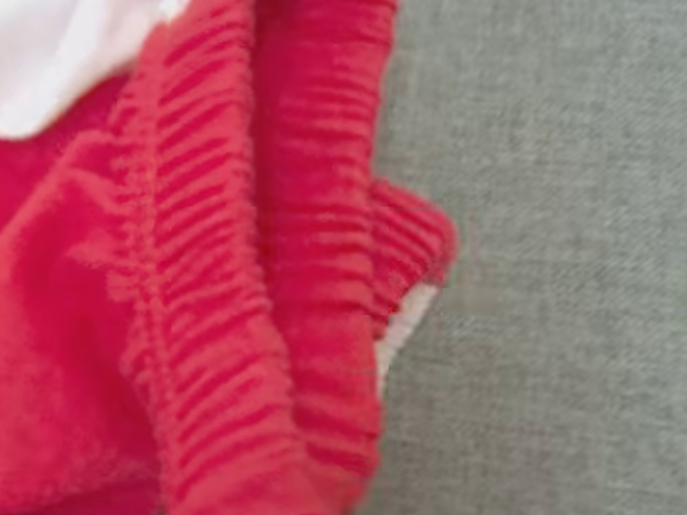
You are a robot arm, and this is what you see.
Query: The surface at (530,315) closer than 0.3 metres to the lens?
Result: Yep
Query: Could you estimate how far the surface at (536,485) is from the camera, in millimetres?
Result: Relative to the camera, the surface at (536,485) sits at a depth of 113 millimetres.
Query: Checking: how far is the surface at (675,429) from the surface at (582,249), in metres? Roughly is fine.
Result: The surface at (582,249) lies at a distance from the surface at (675,429) of about 0.03 metres.
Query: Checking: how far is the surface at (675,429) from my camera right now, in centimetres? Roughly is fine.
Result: The camera sees the surface at (675,429) at a depth of 11 centimetres.
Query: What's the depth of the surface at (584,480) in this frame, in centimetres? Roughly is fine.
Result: The surface at (584,480) appears at a camera distance of 11 centimetres.
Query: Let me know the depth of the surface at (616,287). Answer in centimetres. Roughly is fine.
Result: The z-distance from the camera to the surface at (616,287) is 12 centimetres.
